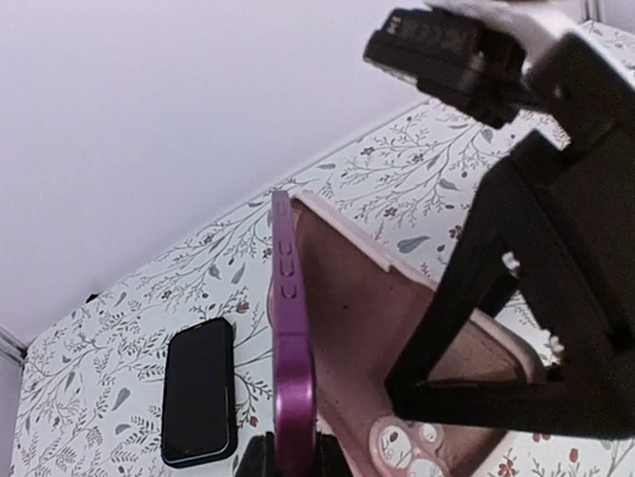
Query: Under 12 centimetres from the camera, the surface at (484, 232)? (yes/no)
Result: yes
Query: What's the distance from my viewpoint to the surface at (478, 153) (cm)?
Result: about 44.3 centimetres
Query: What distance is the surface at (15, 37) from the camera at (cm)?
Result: about 35.2 centimetres
